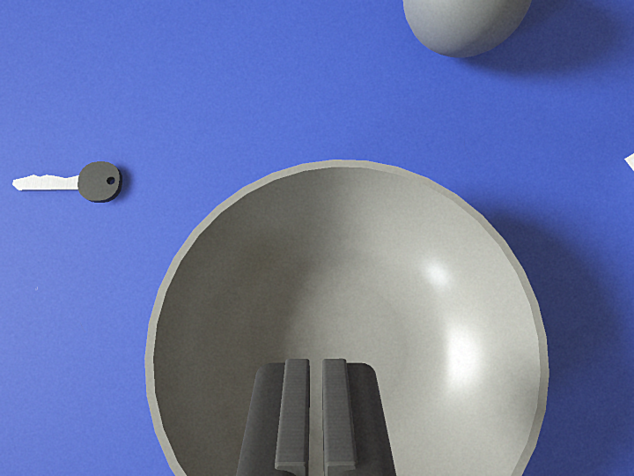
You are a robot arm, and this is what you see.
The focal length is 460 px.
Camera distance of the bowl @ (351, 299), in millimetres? Roughly 201 millimeters.
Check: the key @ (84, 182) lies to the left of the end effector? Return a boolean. true
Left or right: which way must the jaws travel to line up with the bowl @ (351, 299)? Should be right.
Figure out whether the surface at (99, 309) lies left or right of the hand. I'm going with left.
